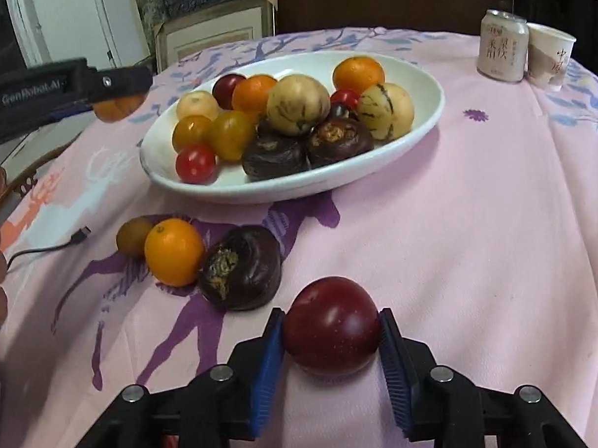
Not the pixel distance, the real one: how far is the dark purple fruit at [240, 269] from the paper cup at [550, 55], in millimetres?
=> 418mm
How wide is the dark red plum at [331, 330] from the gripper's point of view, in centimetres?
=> 3.7cm
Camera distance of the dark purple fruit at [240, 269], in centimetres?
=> 13.9cm
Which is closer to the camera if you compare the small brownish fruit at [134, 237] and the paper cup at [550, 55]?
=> The small brownish fruit
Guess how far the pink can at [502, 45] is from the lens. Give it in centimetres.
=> 26.8cm
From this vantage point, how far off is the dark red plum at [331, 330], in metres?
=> 0.103m
